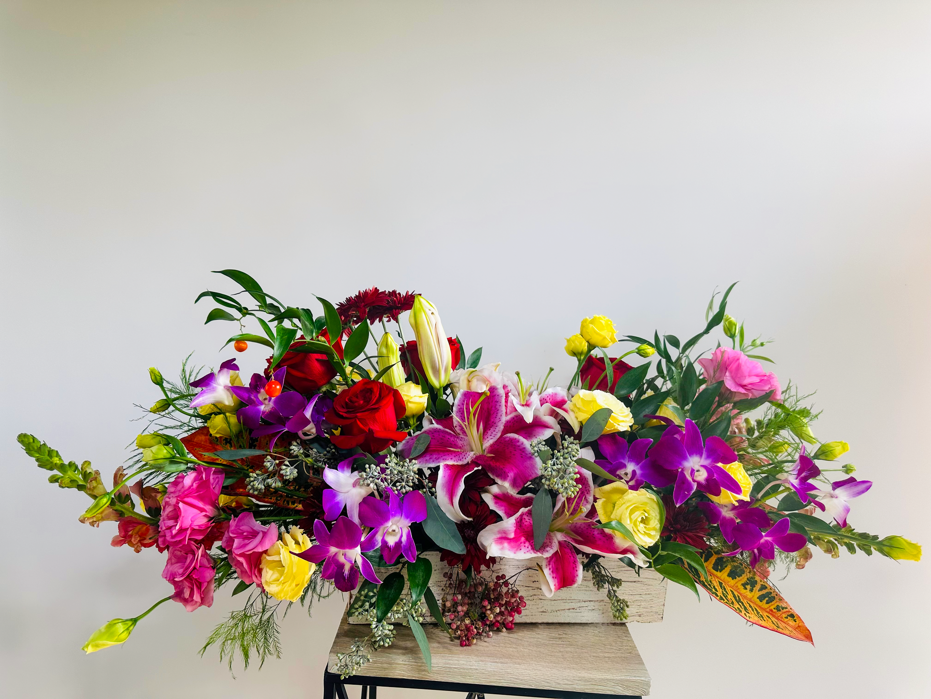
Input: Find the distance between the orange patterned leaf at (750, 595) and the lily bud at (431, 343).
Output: ~390mm
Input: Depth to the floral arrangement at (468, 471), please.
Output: ~622mm
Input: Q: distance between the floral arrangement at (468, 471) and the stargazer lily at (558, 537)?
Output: ~105mm
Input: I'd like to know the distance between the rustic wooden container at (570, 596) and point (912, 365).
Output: ~590mm
